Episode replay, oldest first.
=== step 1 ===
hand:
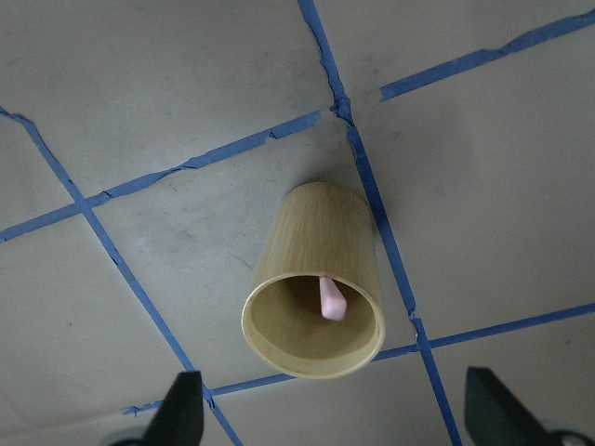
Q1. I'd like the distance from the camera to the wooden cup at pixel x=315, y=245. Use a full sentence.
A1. The camera is separated from the wooden cup at pixel x=315, y=245 by 25.5 cm.

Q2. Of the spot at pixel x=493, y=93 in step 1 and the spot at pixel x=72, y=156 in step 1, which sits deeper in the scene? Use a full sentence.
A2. Ranking the spot at pixel x=493, y=93 in step 1 and the spot at pixel x=72, y=156 in step 1 by depth, the farther comes out as the spot at pixel x=72, y=156 in step 1.

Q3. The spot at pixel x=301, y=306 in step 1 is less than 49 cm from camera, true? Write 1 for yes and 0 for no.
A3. 1

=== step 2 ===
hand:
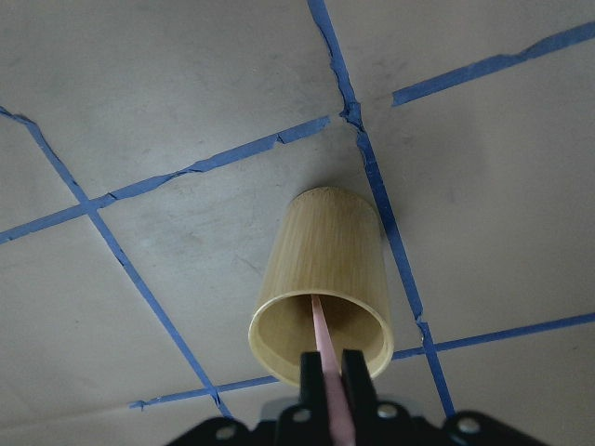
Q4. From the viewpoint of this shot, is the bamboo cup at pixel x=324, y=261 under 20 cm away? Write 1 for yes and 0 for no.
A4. 0

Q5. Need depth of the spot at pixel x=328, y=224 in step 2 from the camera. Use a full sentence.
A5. From where the picture was taken, the spot at pixel x=328, y=224 in step 2 is about 28.9 cm away.

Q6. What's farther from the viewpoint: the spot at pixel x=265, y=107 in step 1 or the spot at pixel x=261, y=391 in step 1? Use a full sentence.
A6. Between the spot at pixel x=265, y=107 in step 1 and the spot at pixel x=261, y=391 in step 1, the one lying at greater depth is the spot at pixel x=261, y=391 in step 1.

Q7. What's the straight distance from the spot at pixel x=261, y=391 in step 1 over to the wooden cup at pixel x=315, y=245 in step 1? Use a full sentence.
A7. The distance from the spot at pixel x=261, y=391 in step 1 to the wooden cup at pixel x=315, y=245 in step 1 is 27.2 cm.

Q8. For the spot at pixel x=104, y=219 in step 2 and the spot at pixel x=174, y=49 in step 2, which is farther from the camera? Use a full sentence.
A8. Looking at the spot at pixel x=104, y=219 in step 2 and the spot at pixel x=174, y=49 in step 2, the one further back is the spot at pixel x=104, y=219 in step 2.

